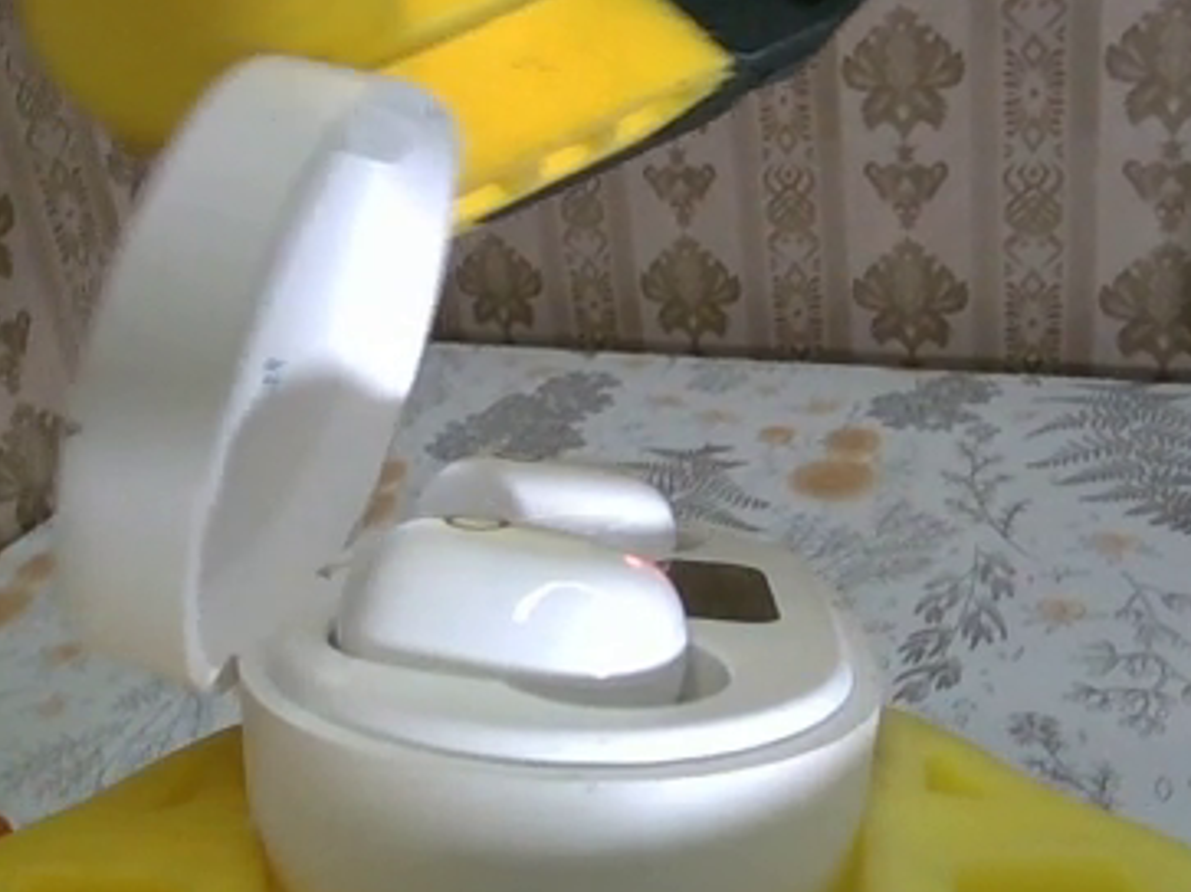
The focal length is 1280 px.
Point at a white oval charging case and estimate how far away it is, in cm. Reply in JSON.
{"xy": [513, 854], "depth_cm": 6.2}
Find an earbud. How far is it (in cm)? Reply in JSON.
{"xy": [477, 595], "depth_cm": 7.1}
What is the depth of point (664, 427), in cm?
70.0
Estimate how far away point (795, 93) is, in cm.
75.4
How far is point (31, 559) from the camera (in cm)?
65.2
